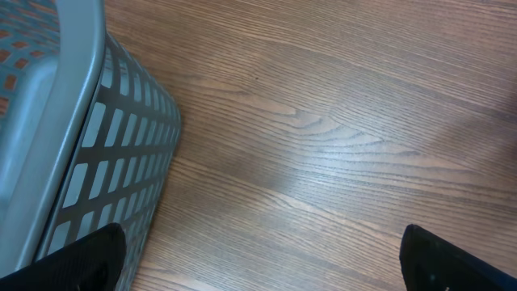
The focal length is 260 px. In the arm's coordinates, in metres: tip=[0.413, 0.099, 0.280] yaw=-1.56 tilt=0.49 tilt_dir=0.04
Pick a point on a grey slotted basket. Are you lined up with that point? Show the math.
Grey slotted basket: at (73, 121)
Where the gripper would land: (262, 177)
Error right in the image ≈ -0.093 m
Error up in the image ≈ 0.047 m
Image right, in the arm's axes = (cos(yaw), sin(yaw)) = (cos(-1.56), sin(-1.56)) = (0.011, -1.000)
Image up, in the arm's axes = (-sin(yaw), cos(yaw)) = (1.000, 0.011)
Move = error right × image right + error up × image up = -0.093 × (0.011, -1.000) + 0.047 × (1.000, 0.011) = (0.046, 0.094) m
Target = tip + move = (0.413, 0.099) + (0.046, 0.094) = (0.459, 0.193) m
Distance to move = √(0.046² + 0.094²) = 0.105 m
Lined up (within 0.02 m)? 0.105 ≥ 0.02, so no
